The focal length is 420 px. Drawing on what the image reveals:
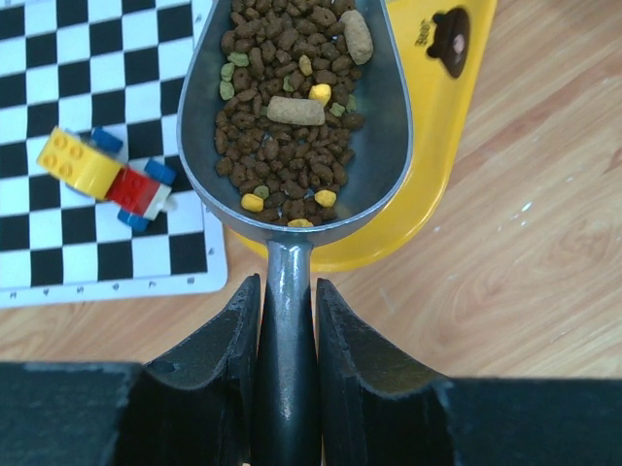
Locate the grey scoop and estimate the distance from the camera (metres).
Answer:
(293, 146), 0.169 metres

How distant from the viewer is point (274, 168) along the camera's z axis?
16.5cm

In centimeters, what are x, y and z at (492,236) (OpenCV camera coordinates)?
(14.3, 0.3, 33.8)

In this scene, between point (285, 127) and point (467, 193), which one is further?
point (467, 193)

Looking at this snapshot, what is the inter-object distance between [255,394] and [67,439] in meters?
0.083

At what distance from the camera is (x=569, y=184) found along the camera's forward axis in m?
0.333

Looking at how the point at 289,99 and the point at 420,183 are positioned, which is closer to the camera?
the point at 289,99

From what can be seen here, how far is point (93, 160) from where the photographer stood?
0.999 feet

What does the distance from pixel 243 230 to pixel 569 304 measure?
0.294 m

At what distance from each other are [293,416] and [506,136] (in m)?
0.315

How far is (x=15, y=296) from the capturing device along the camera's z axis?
15.47 inches

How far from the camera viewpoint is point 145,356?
0.372 metres

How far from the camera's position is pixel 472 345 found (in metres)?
0.333

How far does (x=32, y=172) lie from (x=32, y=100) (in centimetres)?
7.5

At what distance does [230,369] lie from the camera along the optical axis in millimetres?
74

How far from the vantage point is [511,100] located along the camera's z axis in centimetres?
34.6

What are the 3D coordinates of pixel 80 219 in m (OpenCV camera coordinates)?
(-0.222, -0.013, 0.393)

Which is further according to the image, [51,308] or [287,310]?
[51,308]
